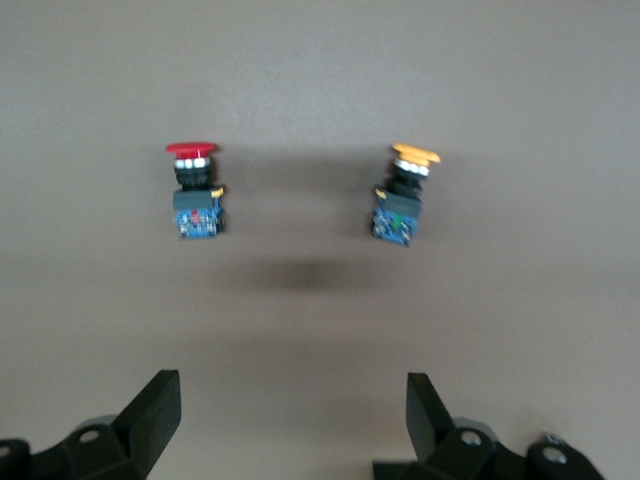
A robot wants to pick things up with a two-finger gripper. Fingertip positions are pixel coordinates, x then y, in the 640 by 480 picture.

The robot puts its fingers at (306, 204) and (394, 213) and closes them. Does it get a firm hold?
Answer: No

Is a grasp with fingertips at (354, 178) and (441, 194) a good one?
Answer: Yes

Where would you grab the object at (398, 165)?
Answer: [[365, 183], [429, 202]]

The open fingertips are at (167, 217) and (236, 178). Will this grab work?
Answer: Yes

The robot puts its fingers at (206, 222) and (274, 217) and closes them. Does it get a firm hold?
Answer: No

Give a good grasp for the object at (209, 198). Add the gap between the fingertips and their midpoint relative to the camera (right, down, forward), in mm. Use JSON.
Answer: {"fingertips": [[169, 188], [237, 187]], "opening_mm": 59, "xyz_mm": [-103, -46, 336]}

